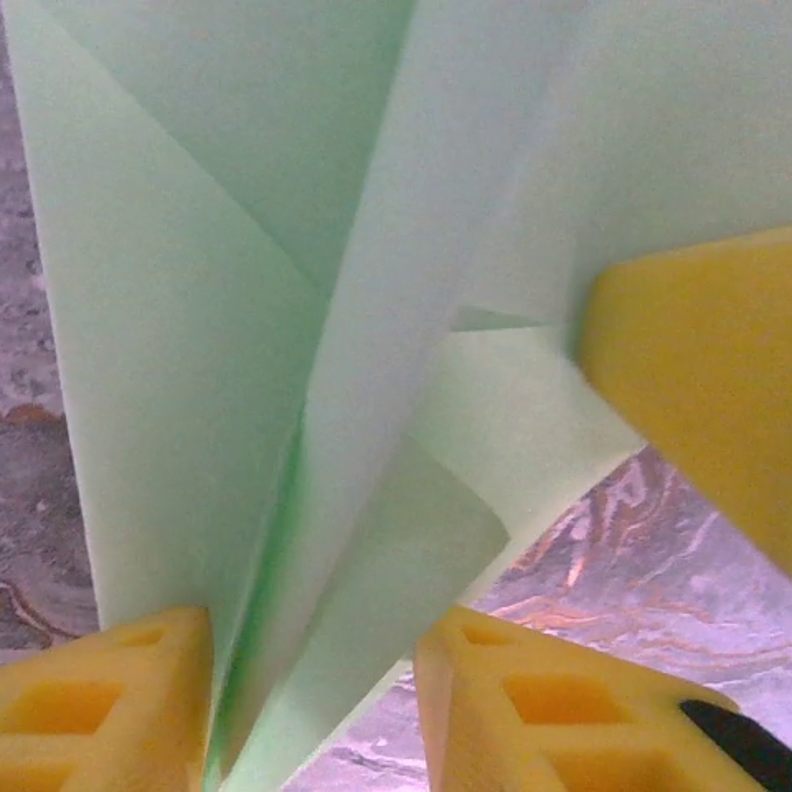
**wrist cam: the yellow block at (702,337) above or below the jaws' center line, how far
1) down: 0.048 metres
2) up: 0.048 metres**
2)

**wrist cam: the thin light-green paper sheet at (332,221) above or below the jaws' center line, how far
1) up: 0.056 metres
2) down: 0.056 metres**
1)

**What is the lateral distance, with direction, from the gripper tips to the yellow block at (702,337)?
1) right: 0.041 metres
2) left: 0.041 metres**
1)

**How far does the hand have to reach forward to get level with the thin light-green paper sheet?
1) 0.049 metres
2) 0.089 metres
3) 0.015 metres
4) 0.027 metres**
3)

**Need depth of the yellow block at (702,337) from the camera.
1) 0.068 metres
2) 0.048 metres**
1)

